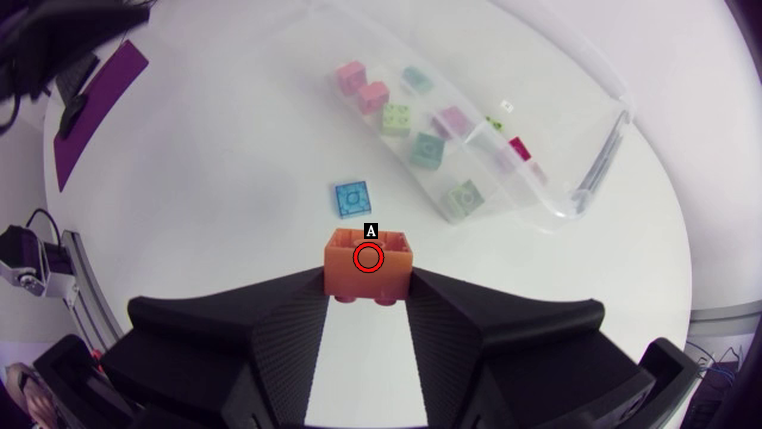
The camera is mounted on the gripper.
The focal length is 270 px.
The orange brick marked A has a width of 2.9 centimetres.
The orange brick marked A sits 8.8 centimetres from the camera.
